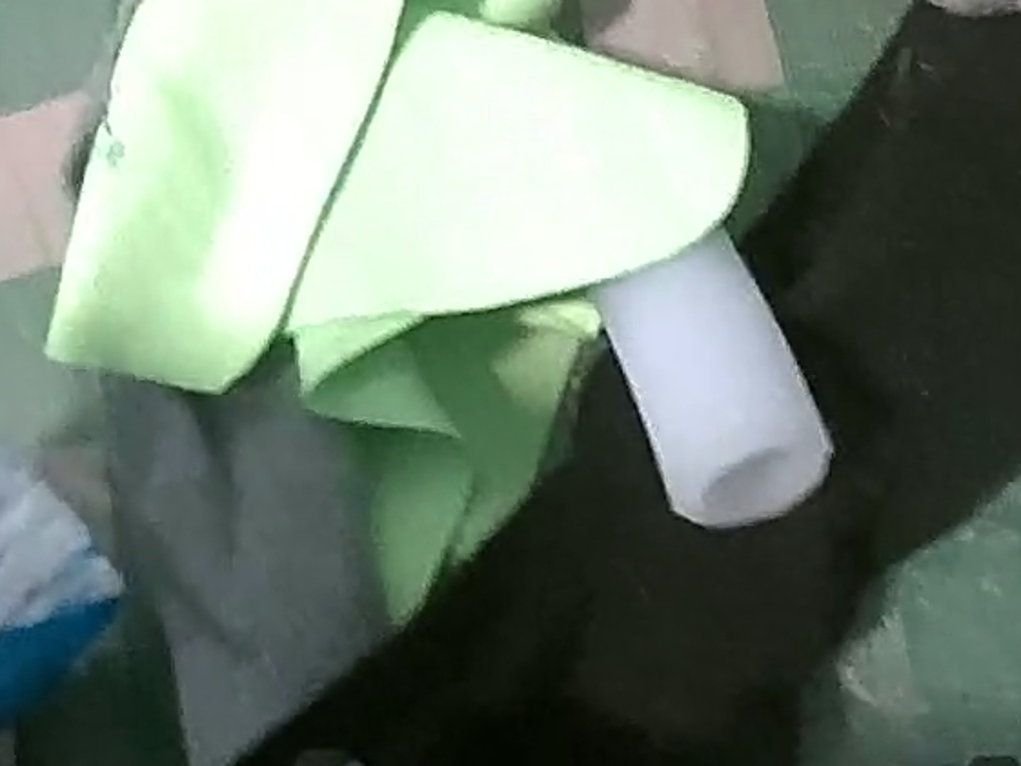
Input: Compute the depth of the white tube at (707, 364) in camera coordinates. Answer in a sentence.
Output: Along the camera's viewing axis, the white tube at (707, 364) is 129 mm out.
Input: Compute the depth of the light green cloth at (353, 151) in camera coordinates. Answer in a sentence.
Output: Along the camera's viewing axis, the light green cloth at (353, 151) is 143 mm out.
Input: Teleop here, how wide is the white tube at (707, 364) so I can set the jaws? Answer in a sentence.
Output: A gripper closing on the white tube at (707, 364) needs an opening of about 19 mm.
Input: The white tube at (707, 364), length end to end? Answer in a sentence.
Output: The longest visible dimension of the white tube at (707, 364) is 34 mm.
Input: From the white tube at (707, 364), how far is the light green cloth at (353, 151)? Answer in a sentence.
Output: As the crow flies, the white tube at (707, 364) to the light green cloth at (353, 151) is 58 mm.
